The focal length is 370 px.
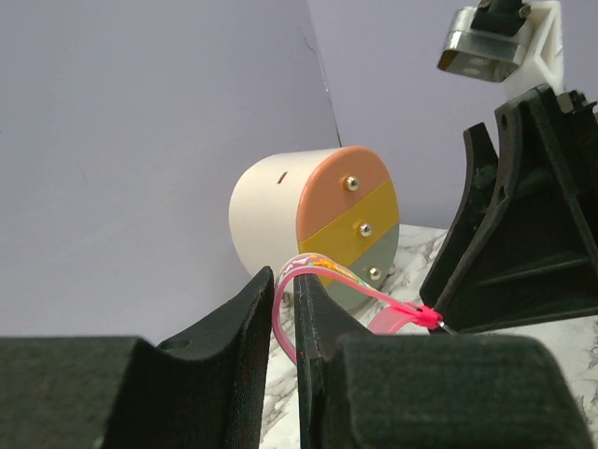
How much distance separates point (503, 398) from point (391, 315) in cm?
13.5

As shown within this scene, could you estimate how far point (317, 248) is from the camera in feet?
1.605

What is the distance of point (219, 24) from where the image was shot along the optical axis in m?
0.626

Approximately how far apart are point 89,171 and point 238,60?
0.327 metres

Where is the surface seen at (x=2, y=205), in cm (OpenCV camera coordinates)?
(-37.4, -3.0, 45.2)

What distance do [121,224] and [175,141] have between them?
0.157m

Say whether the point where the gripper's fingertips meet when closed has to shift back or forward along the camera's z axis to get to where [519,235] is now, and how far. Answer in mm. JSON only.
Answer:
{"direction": "forward", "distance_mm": 21}

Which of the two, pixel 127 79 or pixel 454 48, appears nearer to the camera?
pixel 454 48

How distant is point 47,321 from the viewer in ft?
1.639

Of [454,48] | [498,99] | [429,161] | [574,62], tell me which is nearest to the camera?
[454,48]

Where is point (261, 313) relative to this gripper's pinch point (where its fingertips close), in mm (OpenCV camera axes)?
(-5, 6, -45)

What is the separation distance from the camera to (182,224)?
0.623 metres

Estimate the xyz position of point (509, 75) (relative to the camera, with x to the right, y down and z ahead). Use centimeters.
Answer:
(11.0, -8.1, 19.2)

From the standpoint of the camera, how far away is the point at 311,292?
111 millimetres

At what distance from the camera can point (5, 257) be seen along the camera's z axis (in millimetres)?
460

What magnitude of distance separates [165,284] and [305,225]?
0.290 m

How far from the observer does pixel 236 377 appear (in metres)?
0.065

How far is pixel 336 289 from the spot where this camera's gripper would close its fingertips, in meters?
0.389

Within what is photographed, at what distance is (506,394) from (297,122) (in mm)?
782

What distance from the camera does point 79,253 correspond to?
518 mm

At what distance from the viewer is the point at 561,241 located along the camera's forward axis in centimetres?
16.5

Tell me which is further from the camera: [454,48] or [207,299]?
[207,299]

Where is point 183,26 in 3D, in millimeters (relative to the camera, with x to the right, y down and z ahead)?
(-192, -327, 586)

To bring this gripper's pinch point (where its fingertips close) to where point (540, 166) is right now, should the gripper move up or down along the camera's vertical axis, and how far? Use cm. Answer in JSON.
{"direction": "up", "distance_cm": 4.6}

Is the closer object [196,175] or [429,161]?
[196,175]

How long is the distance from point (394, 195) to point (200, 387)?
1.920ft

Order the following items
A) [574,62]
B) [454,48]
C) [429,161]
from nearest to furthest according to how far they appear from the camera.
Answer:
[454,48]
[574,62]
[429,161]
